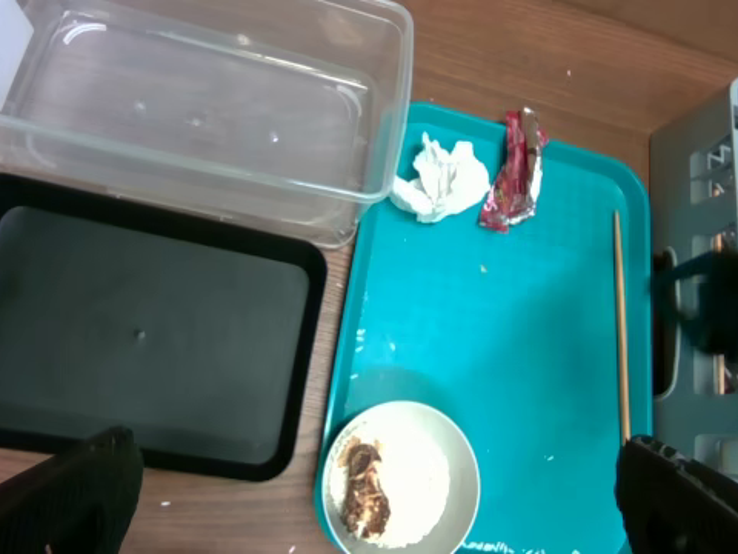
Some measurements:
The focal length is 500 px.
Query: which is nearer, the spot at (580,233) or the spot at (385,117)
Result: spot at (385,117)
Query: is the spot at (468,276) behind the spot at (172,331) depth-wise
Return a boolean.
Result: true
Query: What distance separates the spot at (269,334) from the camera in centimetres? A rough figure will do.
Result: 42
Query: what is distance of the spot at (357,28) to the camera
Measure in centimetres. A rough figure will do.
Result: 43
